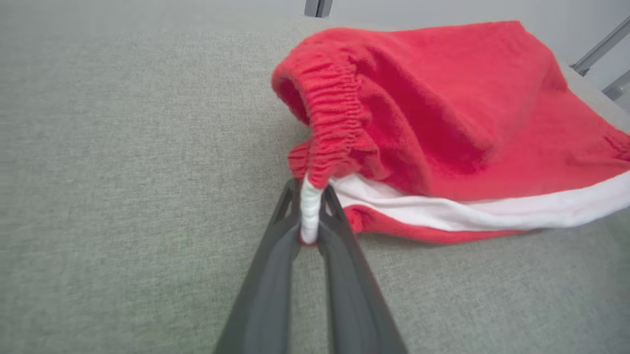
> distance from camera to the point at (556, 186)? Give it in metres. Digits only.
0.157
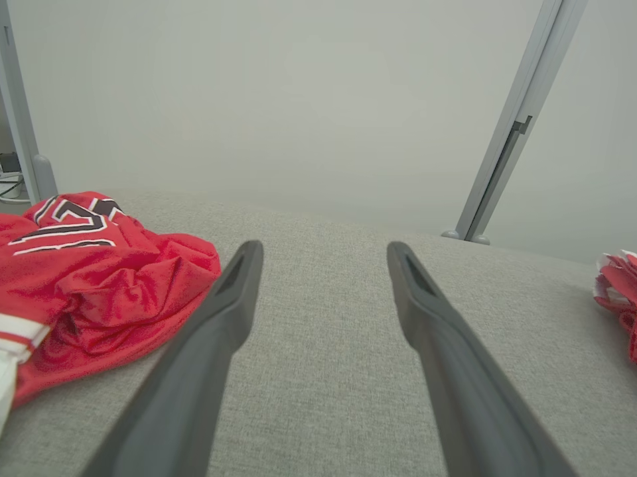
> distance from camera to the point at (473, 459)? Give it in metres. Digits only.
0.052
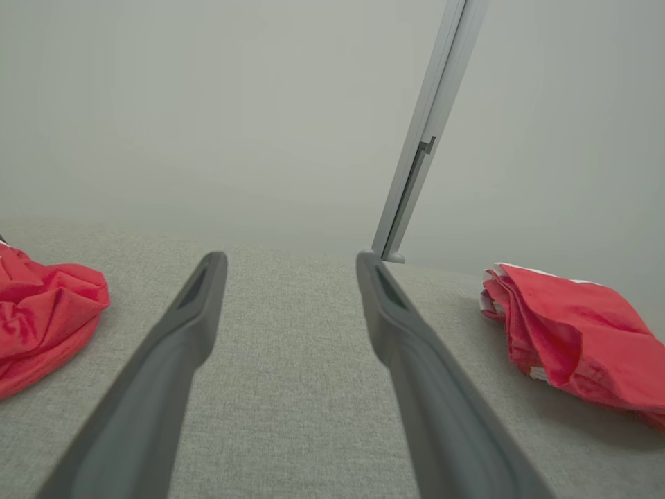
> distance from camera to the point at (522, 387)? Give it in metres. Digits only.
0.291
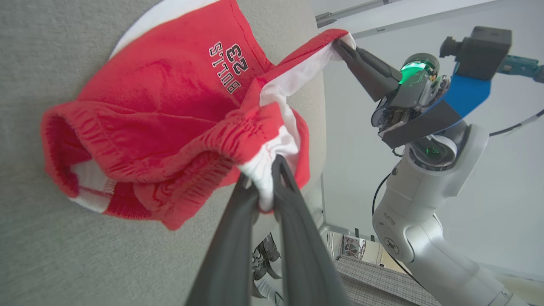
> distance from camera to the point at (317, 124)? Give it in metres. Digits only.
0.485
